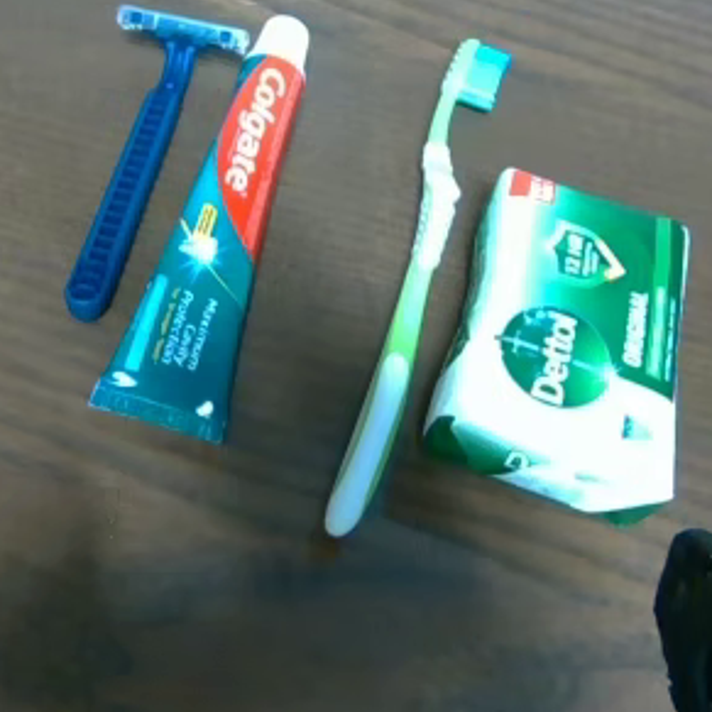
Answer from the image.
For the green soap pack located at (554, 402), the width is 0.052 m.
